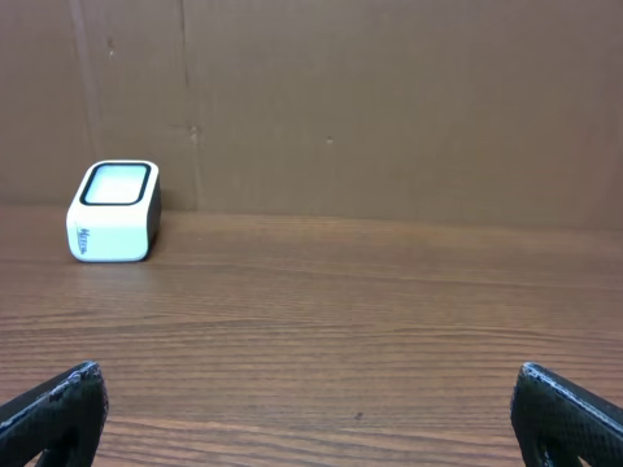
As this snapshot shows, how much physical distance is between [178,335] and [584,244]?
0.54 metres

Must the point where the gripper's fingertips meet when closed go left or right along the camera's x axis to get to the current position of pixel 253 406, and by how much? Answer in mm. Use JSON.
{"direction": "left", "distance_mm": 41}

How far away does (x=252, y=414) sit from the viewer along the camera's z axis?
305 mm

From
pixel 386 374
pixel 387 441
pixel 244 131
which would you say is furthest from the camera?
pixel 244 131

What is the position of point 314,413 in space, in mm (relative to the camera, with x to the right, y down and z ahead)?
(2, 132, 308)

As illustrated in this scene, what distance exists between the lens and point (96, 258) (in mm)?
485

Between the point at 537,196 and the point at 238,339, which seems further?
the point at 537,196

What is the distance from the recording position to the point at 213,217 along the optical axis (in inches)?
24.19

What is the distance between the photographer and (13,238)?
53.6cm

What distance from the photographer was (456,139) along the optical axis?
576 mm

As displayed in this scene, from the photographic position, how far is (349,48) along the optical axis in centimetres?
53.5

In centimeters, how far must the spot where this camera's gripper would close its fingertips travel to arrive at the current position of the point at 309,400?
24.1

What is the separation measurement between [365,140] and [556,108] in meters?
0.25

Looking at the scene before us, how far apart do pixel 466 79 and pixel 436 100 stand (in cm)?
4.4

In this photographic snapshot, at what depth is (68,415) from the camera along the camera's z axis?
80mm

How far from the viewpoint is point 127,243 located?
0.48 metres

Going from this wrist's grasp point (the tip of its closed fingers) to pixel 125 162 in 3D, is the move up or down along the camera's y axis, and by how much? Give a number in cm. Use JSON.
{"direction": "up", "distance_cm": 12.6}

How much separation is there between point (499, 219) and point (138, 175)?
50.7cm

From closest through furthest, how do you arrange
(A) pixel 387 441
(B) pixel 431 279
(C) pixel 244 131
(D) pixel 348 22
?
(A) pixel 387 441 → (B) pixel 431 279 → (D) pixel 348 22 → (C) pixel 244 131

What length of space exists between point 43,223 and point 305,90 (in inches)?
16.02

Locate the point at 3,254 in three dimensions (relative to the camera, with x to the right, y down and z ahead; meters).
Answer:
(-0.371, 0.026, 0.497)

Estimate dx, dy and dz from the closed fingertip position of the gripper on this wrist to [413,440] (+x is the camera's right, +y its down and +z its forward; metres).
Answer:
(0.071, 0.108, 0.194)

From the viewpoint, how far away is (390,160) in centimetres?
59.3

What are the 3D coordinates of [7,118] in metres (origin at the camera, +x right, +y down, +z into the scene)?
(-0.436, -0.165, 0.591)

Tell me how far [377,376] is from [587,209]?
0.47 metres

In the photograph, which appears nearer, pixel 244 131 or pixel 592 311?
pixel 592 311

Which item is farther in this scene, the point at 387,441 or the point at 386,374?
the point at 386,374
